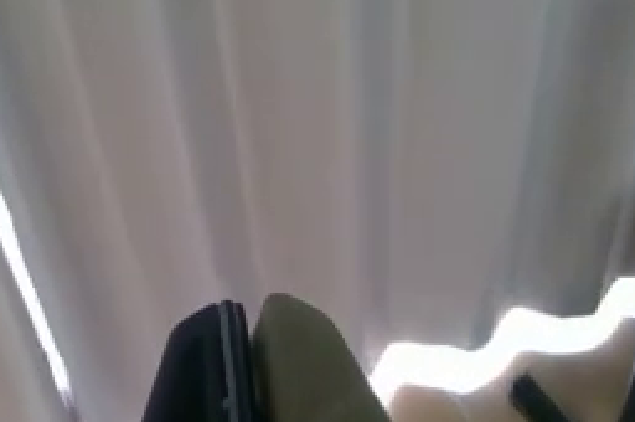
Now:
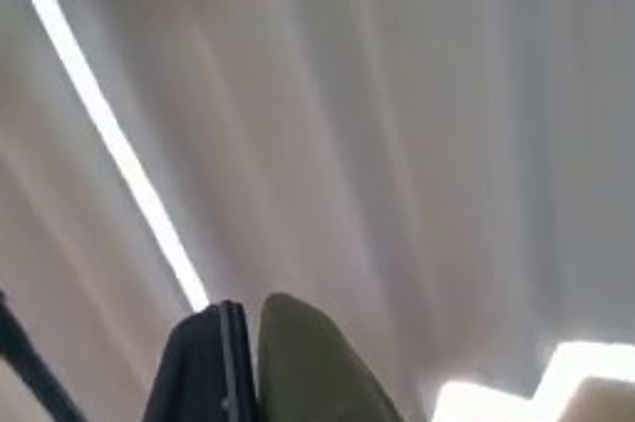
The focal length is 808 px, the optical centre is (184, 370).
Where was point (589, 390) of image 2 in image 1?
[405, 397]
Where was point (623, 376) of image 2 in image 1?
[438, 383]
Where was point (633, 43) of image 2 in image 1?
[465, 17]
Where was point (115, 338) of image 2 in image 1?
out of view
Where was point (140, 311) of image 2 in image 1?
out of view
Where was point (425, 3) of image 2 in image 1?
out of view
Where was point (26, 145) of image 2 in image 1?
out of view
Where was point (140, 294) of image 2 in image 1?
out of view
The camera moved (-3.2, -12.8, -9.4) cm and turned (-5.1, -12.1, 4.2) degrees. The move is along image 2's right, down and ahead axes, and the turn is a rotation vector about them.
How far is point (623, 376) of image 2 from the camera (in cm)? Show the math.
Match in image 1: (438, 383)
Lens distortion: too large to triangulate
Depth by eye ≈ 117.1 cm
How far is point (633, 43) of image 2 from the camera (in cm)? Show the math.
Match in image 1: (465, 17)
Lens distortion: too large to triangulate
Depth by eye ≈ 80.9 cm
